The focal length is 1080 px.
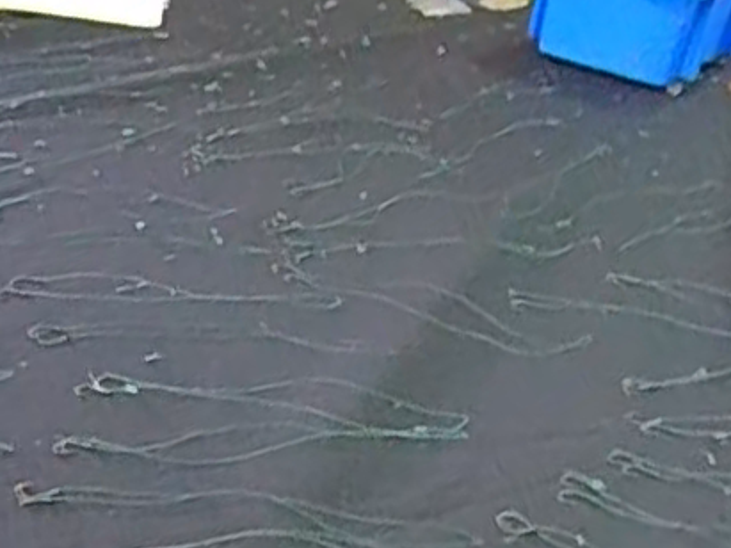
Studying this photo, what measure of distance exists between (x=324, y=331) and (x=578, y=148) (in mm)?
287

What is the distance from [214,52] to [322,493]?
45.7 centimetres

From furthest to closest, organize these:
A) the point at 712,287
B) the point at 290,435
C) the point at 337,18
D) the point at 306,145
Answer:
1. the point at 337,18
2. the point at 306,145
3. the point at 712,287
4. the point at 290,435

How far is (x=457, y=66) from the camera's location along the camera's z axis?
80.1 cm

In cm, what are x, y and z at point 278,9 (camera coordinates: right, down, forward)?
(-7.2, -21.8, 88.3)

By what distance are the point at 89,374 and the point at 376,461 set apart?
115mm

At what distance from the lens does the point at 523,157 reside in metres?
0.666

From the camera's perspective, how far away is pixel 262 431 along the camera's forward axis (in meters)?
0.403

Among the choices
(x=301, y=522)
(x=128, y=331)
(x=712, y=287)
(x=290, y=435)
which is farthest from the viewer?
(x=712, y=287)

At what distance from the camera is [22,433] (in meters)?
0.380

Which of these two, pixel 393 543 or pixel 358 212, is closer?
pixel 393 543

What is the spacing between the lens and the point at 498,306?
50.7 cm

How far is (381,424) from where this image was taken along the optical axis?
1.366 ft

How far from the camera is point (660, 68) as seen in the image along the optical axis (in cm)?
80.1

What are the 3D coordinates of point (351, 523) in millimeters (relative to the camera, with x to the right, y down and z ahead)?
(-5, 84, 368)

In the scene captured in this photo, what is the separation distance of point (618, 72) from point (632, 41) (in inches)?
0.98

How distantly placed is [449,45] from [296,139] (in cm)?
24.3

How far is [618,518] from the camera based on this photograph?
39.4cm

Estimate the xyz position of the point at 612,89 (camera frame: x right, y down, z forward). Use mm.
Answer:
(173, -131, 800)

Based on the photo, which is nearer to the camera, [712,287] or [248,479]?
[248,479]

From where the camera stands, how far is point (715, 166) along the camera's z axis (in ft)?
2.258

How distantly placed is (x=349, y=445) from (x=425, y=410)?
4.0 centimetres

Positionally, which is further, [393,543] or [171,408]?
[171,408]
